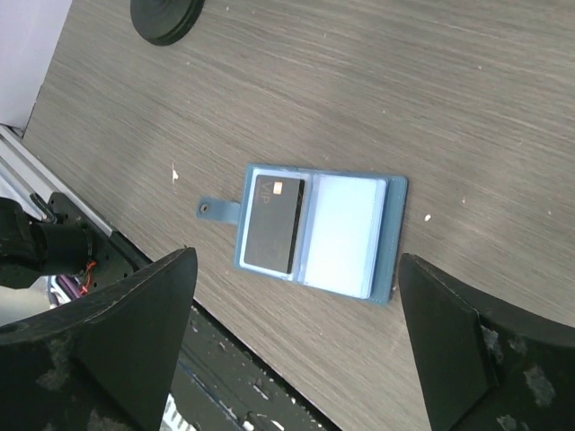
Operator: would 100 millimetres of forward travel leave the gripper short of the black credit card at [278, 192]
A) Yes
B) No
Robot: A) Yes
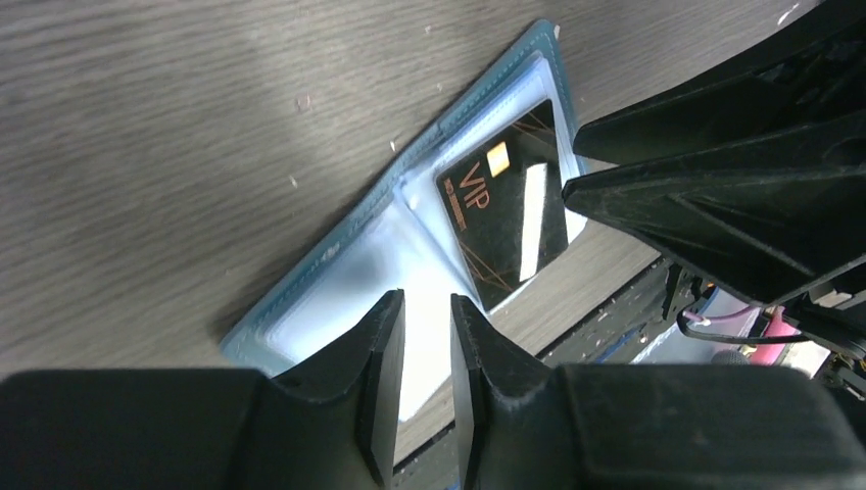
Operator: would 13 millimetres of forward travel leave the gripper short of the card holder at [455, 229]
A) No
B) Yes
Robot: B) Yes
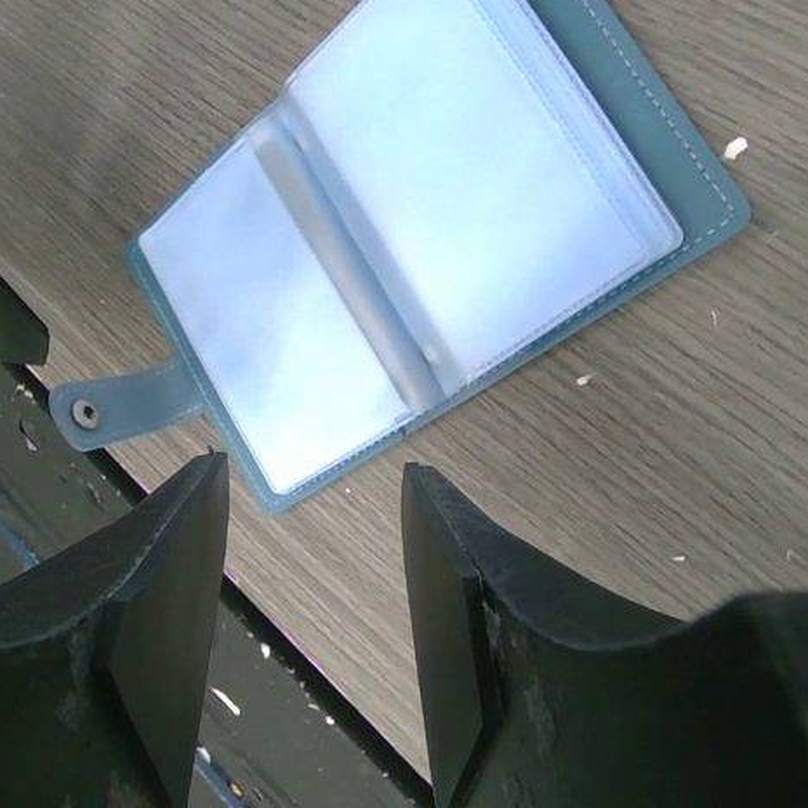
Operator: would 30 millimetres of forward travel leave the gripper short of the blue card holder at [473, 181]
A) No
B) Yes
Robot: B) Yes
